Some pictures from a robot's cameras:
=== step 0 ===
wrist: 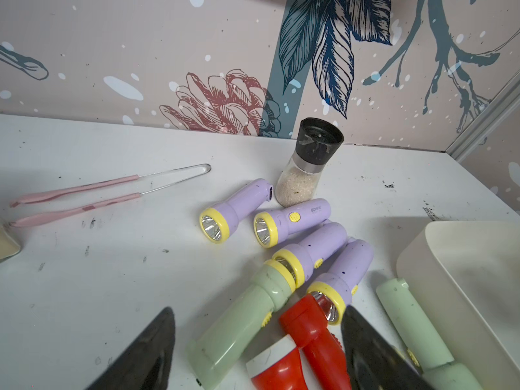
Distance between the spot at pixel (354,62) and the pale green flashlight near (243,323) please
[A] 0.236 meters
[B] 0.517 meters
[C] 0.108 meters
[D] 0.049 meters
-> B
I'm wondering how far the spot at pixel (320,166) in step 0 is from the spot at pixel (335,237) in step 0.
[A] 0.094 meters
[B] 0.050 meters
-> A
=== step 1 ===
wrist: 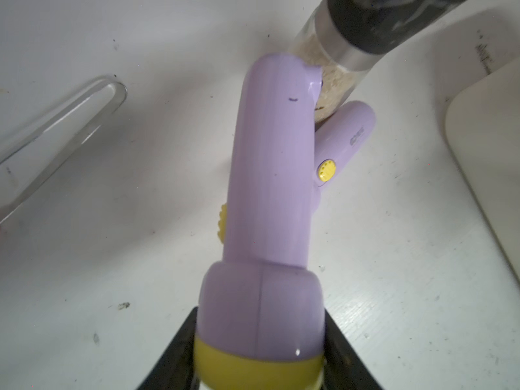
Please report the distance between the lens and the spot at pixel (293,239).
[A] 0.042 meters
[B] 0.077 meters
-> B
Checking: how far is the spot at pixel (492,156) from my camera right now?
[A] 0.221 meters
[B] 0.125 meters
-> A
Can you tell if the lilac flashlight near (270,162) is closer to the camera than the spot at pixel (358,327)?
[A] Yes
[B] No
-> A
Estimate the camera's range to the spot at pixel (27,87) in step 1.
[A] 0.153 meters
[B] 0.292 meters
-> A
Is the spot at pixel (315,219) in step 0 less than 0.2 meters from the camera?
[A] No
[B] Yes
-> A
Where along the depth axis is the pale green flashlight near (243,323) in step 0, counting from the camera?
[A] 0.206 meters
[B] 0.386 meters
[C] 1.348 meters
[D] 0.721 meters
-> A
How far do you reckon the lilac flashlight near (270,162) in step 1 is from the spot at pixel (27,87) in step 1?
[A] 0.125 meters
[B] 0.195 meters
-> B
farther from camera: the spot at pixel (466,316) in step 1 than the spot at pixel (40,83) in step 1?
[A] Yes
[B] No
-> A
